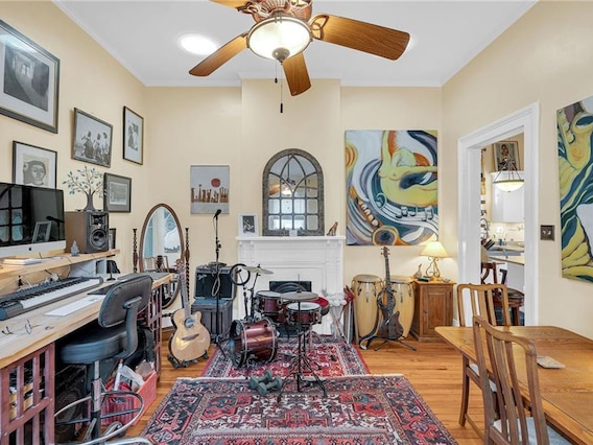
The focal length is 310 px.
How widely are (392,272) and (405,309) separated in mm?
553

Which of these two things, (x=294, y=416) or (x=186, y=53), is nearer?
(x=294, y=416)

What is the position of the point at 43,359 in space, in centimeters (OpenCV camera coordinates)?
(-128, 69, 153)

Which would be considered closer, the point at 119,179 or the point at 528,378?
the point at 528,378

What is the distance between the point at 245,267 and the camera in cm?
298

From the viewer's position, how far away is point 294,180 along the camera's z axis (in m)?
3.72

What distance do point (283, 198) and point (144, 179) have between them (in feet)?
5.69

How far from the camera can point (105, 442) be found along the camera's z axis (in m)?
1.74

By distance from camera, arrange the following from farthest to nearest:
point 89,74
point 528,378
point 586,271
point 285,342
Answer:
point 285,342
point 89,74
point 586,271
point 528,378

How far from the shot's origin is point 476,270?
11.2 feet

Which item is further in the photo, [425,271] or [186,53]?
[425,271]

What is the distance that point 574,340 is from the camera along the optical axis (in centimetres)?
178

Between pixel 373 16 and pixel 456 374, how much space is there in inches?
126

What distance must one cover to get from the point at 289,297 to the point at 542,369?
149cm

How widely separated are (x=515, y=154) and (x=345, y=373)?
441 cm

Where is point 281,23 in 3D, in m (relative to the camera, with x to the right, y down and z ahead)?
(-0.07, -0.94, 1.44)

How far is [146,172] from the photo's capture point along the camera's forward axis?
3.80 meters

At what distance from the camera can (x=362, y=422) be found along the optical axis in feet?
6.68

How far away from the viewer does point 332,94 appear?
12.2 ft

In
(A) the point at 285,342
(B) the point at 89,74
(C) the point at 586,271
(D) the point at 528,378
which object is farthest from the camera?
(A) the point at 285,342

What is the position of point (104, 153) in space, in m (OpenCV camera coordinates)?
(-1.88, -0.68, 2.98)

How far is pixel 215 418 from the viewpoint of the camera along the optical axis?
208 centimetres

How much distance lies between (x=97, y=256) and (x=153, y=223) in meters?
1.44
